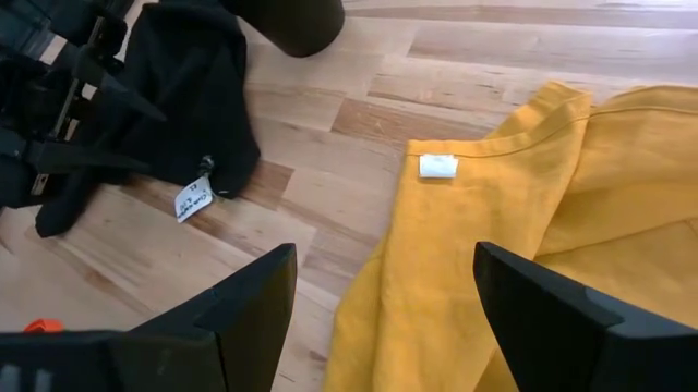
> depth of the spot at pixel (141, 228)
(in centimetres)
Close to 38.8 centimetres.
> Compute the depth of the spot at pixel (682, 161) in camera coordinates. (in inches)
7.4 inches.
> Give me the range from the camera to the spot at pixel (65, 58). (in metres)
Its depth is about 0.302 metres.
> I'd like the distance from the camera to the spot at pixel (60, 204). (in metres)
Maybe 0.425 metres.
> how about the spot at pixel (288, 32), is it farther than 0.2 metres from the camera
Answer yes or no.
Yes.
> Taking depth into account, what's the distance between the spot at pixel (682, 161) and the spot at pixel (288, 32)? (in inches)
About 12.6 inches apart.
